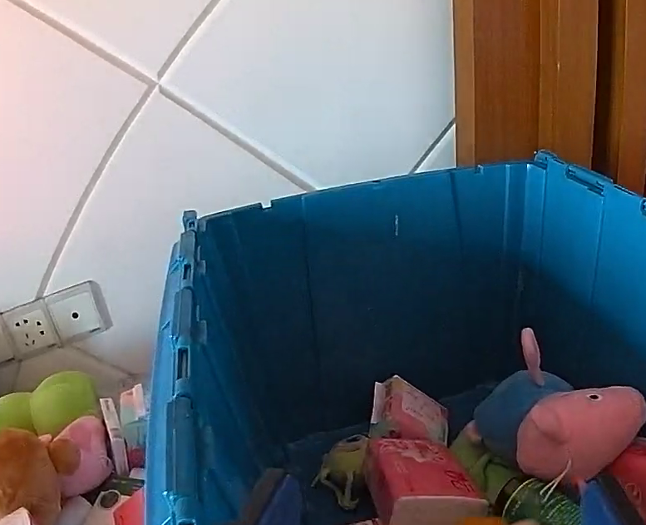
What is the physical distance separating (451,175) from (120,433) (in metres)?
0.48

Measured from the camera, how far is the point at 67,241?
2.298 feet

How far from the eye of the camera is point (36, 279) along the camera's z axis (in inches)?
27.59

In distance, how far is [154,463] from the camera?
8.09 inches

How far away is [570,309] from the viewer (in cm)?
49.8

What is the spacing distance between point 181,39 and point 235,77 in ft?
0.33

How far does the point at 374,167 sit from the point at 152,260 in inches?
14.55

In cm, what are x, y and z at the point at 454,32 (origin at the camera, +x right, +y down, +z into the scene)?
(17.4, -34.7, 68.8)

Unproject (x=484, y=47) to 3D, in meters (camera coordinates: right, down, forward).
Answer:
(0.210, -0.312, 0.657)

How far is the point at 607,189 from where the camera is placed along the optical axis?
0.42 m

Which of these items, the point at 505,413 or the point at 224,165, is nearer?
the point at 505,413

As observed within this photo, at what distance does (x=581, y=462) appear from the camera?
13.56 inches

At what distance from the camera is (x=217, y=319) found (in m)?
0.38

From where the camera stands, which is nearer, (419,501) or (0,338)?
(419,501)

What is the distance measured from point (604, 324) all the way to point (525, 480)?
7.14 inches

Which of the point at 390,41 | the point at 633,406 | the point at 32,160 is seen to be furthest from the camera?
the point at 390,41

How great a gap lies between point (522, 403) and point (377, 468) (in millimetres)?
147

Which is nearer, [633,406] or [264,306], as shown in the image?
[633,406]

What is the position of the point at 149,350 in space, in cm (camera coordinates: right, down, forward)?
(-28.8, 13.2, 79.8)

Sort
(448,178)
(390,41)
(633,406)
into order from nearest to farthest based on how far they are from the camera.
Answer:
(633,406) < (448,178) < (390,41)

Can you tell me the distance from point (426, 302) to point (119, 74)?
51.9 cm

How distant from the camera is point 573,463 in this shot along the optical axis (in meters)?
0.34

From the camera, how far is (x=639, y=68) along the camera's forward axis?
687 mm
